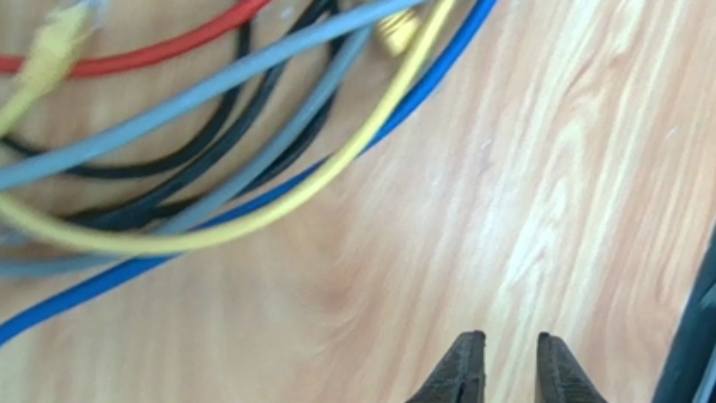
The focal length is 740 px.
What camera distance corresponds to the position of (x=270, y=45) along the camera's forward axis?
10.06 inches

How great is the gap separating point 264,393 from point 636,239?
173mm

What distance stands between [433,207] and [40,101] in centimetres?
13.9

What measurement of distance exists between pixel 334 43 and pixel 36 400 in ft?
0.565

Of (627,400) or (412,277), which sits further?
(627,400)

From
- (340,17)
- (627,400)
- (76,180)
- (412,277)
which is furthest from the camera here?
(627,400)

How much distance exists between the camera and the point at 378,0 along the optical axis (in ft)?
0.827

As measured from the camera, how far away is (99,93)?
27.5 centimetres

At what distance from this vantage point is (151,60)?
0.885 feet

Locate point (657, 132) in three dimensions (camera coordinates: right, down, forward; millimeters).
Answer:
(128, -31, 302)

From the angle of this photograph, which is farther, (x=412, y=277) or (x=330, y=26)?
(x=412, y=277)

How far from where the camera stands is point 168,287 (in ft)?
0.966

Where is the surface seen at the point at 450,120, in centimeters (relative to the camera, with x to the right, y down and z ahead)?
(3.7, -3.2, 29.1)

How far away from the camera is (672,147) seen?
305 millimetres

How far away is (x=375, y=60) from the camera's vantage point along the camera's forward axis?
0.923 ft

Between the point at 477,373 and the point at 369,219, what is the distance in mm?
181

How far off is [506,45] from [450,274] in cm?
9.5

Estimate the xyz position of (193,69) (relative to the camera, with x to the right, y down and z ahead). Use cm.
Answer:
(-5.4, -4.5, 27.6)

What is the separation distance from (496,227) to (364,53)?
0.087 m

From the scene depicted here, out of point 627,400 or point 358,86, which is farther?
point 627,400

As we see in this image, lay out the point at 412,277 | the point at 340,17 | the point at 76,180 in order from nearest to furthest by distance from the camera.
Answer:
the point at 340,17, the point at 76,180, the point at 412,277

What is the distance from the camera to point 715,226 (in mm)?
318

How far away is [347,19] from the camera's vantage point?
0.253 m
